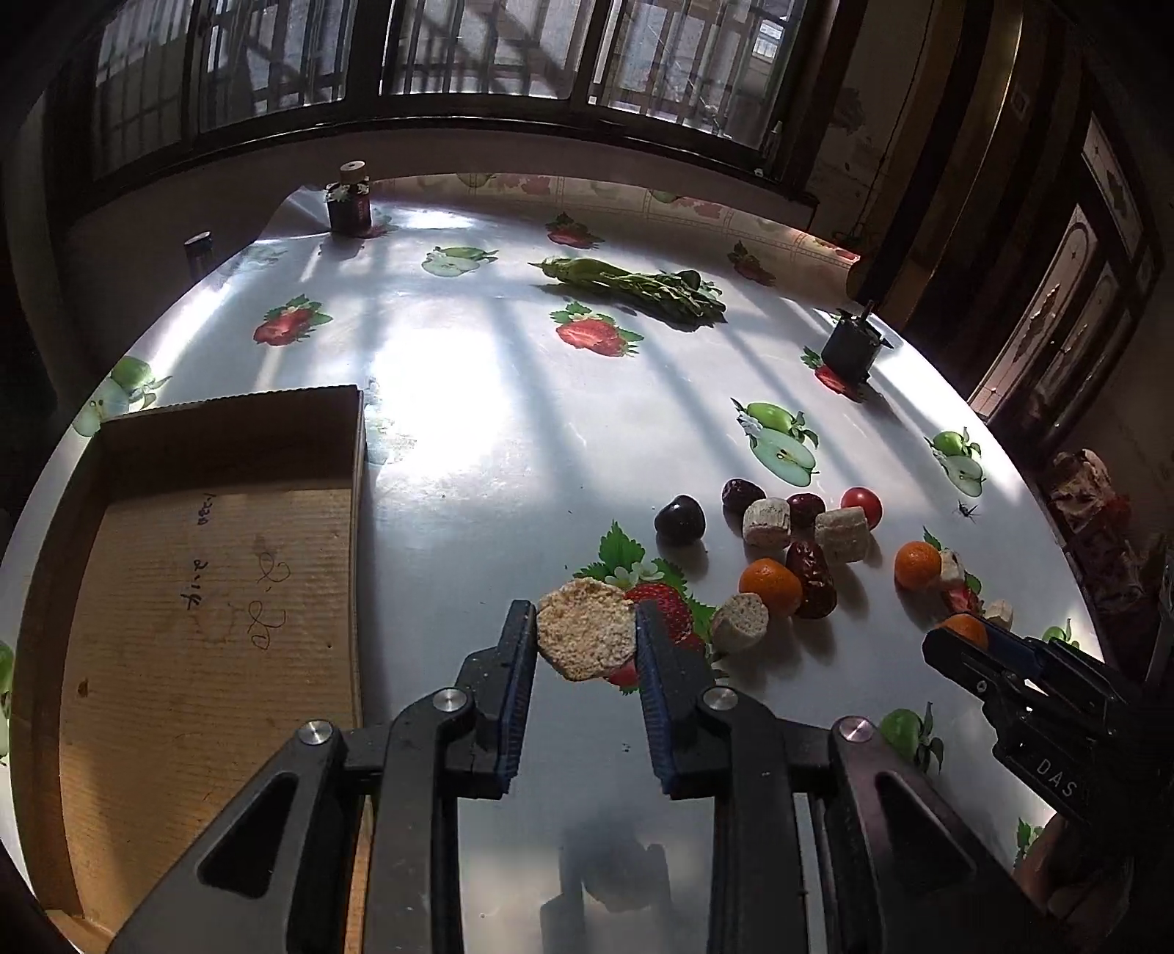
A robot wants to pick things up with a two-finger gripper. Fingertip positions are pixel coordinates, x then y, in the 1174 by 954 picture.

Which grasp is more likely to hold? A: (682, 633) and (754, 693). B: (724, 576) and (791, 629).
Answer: B

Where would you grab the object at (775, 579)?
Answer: [[706, 585], [789, 652]]

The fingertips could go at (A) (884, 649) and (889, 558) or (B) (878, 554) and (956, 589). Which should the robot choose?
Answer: B

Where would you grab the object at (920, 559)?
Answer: [[900, 610], [904, 534]]

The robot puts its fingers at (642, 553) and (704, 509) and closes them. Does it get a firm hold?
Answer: Yes

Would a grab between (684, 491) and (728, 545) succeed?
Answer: No

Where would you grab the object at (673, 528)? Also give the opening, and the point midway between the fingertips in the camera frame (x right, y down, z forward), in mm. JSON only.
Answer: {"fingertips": [[638, 508], [714, 553]], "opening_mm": 47, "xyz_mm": [48, 19, 235]}

